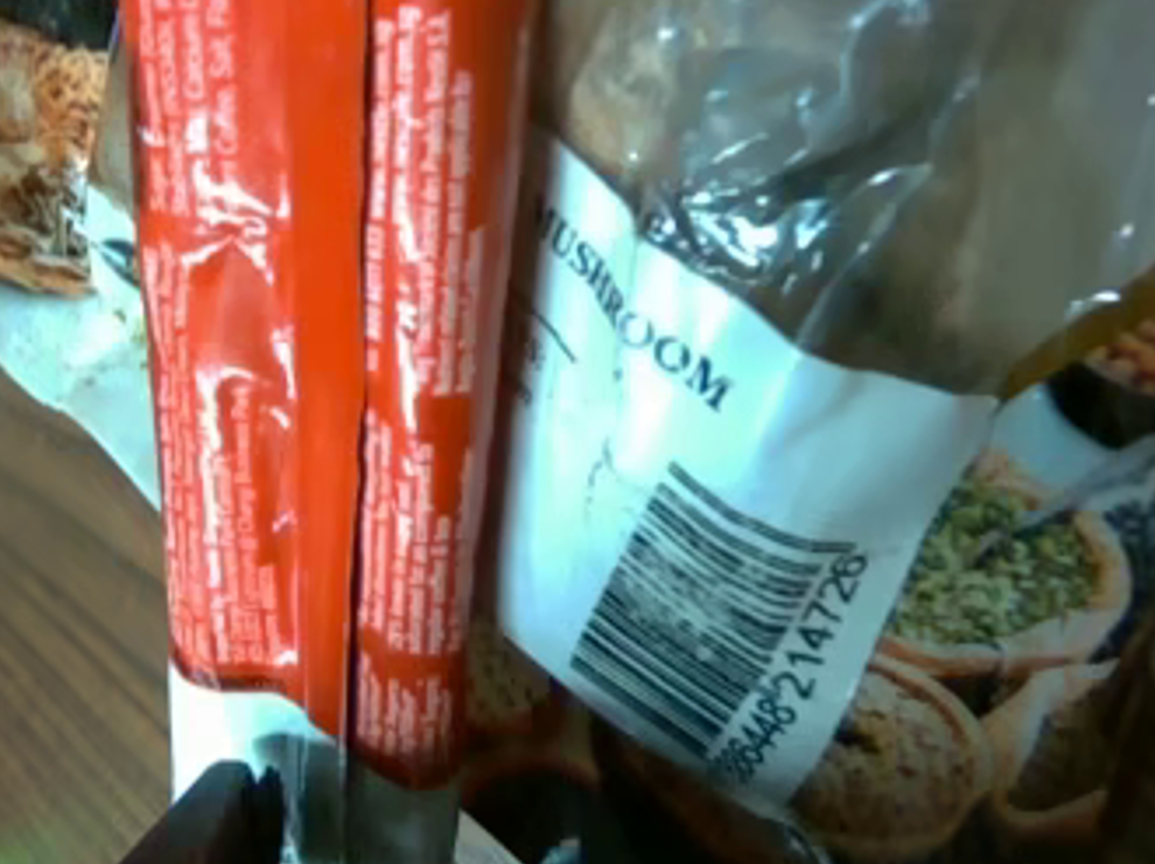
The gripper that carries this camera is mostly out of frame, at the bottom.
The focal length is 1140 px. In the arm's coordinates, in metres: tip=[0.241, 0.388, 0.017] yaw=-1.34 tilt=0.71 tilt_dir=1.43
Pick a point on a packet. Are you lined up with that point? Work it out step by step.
Packet: at (957, 8)
Going straight down, the gripper lands at: (435, 824)
Offset right in the picture ~ 0.038 m
Offset up in the picture ~ 0.061 m
Picture right, in the arm's axes = (cos(yaw), sin(yaw)) = (cos(-1.34), sin(-1.34)) = (0.229, -0.973)
Picture up, in the arm's axes = (-sin(yaw), cos(yaw)) = (0.973, 0.229)
Move = offset right * picture right + offset up * picture up = 0.038 * (0.229, -0.973) + 0.061 * (0.973, 0.229) = (0.068, -0.023) m
Target = tip + move = (0.241, 0.388) + (0.068, -0.023) = (0.309, 0.365) m
Distance to move = sqrt(0.068**2 + (-0.023)**2) = 0.072 m
Lined up (within 0.02 m)? 0.072 >= 0.02, so no
